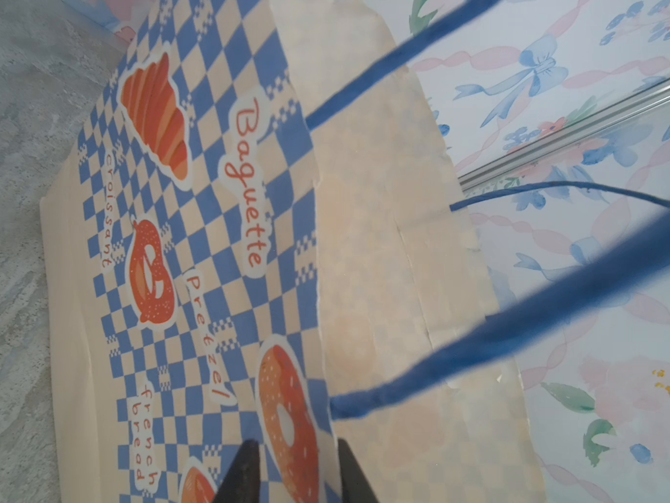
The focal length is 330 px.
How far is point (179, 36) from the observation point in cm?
11.7

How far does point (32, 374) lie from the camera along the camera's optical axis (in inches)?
8.47

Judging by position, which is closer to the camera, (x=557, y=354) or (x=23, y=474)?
(x=23, y=474)

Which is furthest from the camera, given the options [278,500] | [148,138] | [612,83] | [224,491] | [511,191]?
[511,191]

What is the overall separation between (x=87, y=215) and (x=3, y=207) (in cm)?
12.0

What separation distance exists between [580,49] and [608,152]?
0.294m

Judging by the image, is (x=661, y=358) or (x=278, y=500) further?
(x=661, y=358)

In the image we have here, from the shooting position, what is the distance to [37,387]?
0.215 m

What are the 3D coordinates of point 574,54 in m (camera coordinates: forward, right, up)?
(0.639, 0.414, 0.322)

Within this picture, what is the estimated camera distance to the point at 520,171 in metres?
0.917

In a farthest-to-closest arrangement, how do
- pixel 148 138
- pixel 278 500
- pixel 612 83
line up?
pixel 612 83
pixel 148 138
pixel 278 500

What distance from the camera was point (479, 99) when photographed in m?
0.693

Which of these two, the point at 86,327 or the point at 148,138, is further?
the point at 86,327

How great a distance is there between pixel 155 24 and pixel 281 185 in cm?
9.7

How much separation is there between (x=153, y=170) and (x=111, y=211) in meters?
0.054

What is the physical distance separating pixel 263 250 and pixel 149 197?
0.254ft

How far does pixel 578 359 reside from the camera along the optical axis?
77.2cm

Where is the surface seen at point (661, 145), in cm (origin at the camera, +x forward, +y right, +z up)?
(77.3, 67.2, 20.4)

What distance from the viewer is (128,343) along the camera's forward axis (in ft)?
0.531

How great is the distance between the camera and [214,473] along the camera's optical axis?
118 mm

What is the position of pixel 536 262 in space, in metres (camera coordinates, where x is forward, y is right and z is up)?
(0.852, 0.481, -0.028)

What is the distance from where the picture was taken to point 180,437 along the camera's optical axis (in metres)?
0.135
